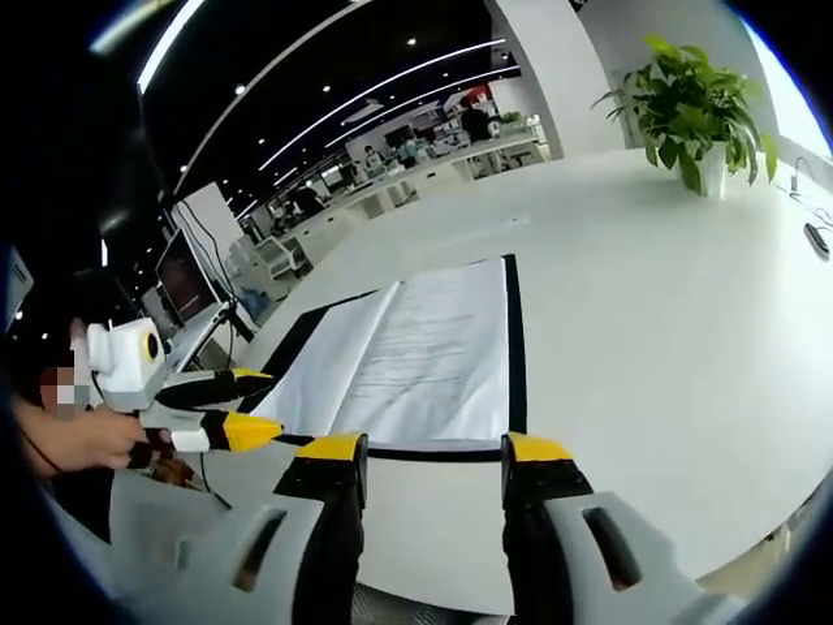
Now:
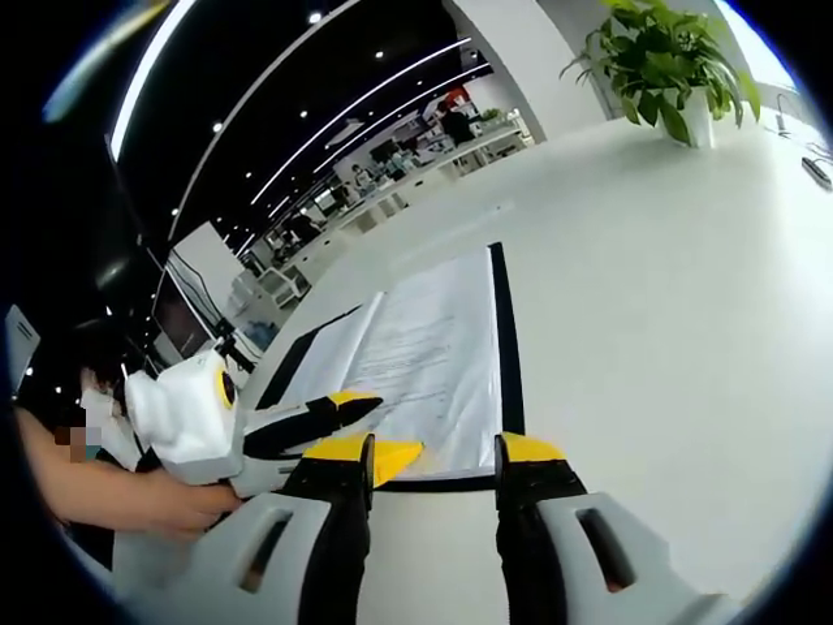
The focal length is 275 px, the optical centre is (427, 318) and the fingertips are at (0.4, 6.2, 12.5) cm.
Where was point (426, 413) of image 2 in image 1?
[441, 393]
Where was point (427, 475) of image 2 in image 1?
[438, 444]
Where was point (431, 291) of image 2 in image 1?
[449, 289]
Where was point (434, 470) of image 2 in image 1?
[447, 441]
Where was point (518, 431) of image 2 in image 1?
[522, 429]
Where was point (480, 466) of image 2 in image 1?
[490, 439]
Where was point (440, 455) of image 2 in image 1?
[454, 428]
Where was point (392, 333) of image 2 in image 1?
[409, 322]
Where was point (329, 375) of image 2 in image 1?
[344, 352]
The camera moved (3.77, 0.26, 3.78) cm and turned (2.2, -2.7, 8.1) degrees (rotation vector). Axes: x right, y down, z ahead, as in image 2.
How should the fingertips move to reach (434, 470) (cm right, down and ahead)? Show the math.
In image 1: (447, 441)
Lens distortion: too large to triangulate
Depth ≈ 16.0 cm
Right of the camera ≈ 0.4 cm
Down from the camera ≈ 9.9 cm
From the fingertips = (right, down, depth) − fingertips = (0.4, 9.9, 16.0) − (0.4, 6.2, 12.5) = (0.0, 3.7, 3.5) cm
Would the fingertips close on that exact spot? no
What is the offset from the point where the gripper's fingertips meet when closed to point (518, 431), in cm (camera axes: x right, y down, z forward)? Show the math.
In image 1: (522, 429)
Lens distortion: too large to triangulate
Depth ≈ 15.9 cm
Right of the camera ≈ 5.9 cm
Down from the camera ≈ 7.3 cm
From the fingertips = (right, down, depth) − fingertips = (5.9, 7.3, 15.9) − (0.4, 6.2, 12.5) = (5.5, 1.1, 3.4) cm
Would the fingertips close on that exact spot? no
